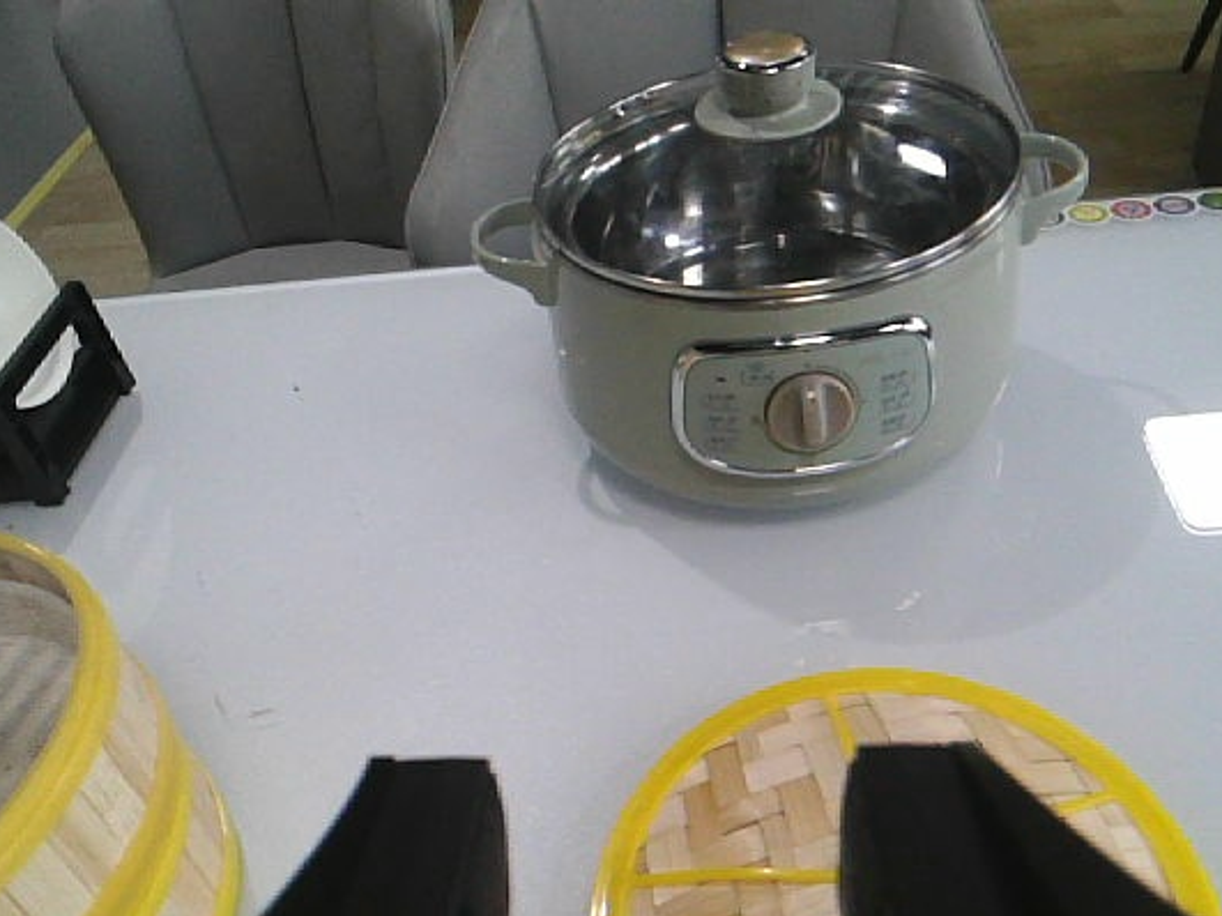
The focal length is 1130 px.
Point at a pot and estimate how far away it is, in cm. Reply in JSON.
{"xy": [861, 309], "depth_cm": 48.8}
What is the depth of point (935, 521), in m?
0.57
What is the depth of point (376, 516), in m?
0.62
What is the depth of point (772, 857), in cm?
41.1
